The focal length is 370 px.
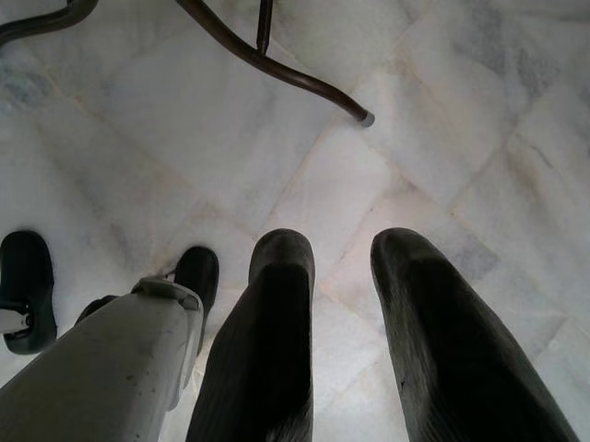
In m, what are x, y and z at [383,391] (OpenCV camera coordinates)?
(0.161, 0.318, 0.675)

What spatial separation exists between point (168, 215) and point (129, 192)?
73 mm

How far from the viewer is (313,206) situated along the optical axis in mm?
661

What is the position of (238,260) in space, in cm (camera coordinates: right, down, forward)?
(-9.6, 7.5, 64.6)

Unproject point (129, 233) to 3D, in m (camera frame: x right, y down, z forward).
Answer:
(-0.275, 0.029, 0.625)

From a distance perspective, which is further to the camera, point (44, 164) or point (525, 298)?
point (525, 298)

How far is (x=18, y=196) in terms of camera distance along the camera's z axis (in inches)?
23.89

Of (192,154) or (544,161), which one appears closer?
(192,154)

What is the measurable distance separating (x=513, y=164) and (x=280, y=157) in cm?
44.4

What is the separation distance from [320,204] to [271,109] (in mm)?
187

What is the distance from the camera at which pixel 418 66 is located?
2.241 ft

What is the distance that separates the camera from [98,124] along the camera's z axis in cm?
61.9

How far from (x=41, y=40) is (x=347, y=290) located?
0.66 m

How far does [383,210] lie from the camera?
0.68 m

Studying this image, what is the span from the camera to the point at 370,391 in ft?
2.21

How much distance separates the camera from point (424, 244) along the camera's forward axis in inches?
3.69

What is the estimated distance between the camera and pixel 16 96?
1.986ft

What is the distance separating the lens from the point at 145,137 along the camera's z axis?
627mm

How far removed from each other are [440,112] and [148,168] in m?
0.53

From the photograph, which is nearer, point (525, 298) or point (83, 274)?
point (83, 274)

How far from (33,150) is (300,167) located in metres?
0.44
